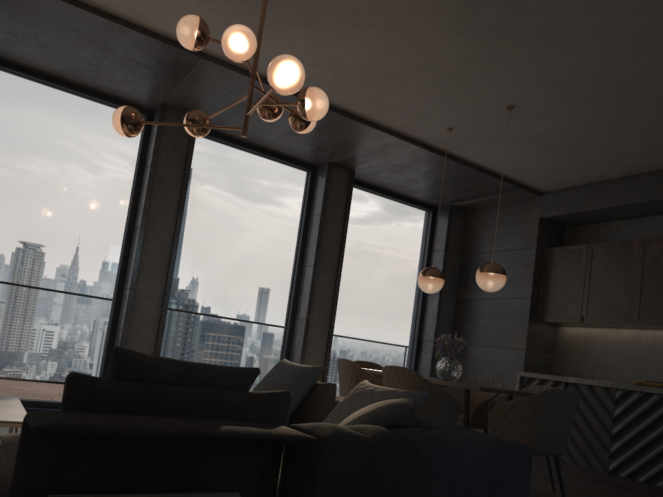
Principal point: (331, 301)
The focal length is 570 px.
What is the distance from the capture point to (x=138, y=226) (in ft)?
17.7

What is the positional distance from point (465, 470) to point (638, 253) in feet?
14.7

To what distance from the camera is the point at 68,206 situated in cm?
530

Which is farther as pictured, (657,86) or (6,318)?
(6,318)

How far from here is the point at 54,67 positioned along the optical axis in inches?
197

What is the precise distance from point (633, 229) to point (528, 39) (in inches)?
130

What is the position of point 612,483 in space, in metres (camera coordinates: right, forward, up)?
(2.64, 5.36, -1.71)

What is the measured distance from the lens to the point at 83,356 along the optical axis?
211 inches

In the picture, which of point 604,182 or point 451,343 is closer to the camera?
point 451,343

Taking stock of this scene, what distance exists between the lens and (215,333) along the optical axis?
19.9 feet

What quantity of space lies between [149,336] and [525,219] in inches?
176

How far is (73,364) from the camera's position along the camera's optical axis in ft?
17.4

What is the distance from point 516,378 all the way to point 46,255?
16.4 ft

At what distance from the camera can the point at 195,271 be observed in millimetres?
5944

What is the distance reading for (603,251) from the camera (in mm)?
6068

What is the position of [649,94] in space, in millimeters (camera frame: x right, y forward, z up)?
(2333, 4200, 1519)

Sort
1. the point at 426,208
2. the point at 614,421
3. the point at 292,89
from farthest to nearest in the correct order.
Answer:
1. the point at 426,208
2. the point at 614,421
3. the point at 292,89

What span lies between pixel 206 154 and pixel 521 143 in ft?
10.4

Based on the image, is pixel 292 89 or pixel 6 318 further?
pixel 6 318

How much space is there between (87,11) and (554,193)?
502 centimetres

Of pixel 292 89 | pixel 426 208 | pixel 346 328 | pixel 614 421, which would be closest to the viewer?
pixel 292 89

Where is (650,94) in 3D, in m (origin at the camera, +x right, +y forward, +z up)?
(2.35, 4.21, 1.52)

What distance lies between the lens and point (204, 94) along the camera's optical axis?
5147 millimetres
